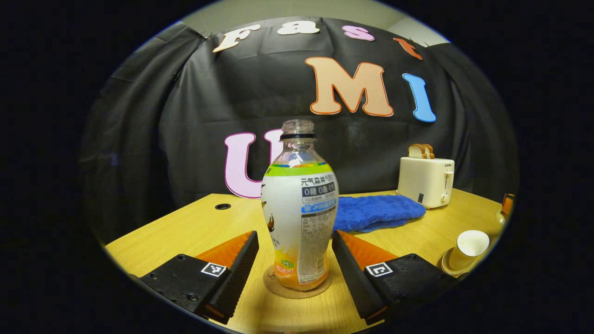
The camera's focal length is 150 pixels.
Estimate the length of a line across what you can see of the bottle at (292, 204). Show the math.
Physical size ≈ 5.3 cm
Opposite edges: (261, 202), (337, 207)
Size in pixels = sqrt((337 - 261)^2 + (207 - 202)^2) = 76 px
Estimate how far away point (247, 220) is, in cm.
33.7
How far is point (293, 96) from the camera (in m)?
0.483
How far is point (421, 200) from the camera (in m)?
0.316
